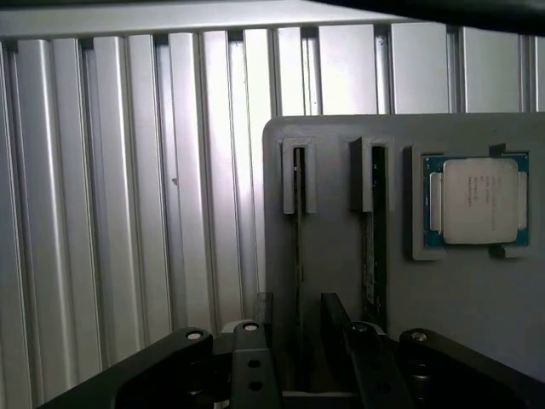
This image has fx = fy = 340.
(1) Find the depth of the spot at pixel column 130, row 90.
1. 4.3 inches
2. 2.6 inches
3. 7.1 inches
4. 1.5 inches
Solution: 3. 7.1 inches
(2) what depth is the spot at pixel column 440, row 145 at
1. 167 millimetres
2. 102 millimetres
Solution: 1. 167 millimetres
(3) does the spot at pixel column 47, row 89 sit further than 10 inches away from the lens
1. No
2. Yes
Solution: 1. No
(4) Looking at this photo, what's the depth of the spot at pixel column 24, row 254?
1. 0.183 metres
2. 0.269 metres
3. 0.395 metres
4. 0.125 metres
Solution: 1. 0.183 metres
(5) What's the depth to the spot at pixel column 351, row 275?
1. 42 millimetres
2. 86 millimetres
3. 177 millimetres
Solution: 3. 177 millimetres
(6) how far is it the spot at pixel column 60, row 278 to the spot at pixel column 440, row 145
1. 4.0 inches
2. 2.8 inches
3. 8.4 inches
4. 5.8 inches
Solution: 3. 8.4 inches
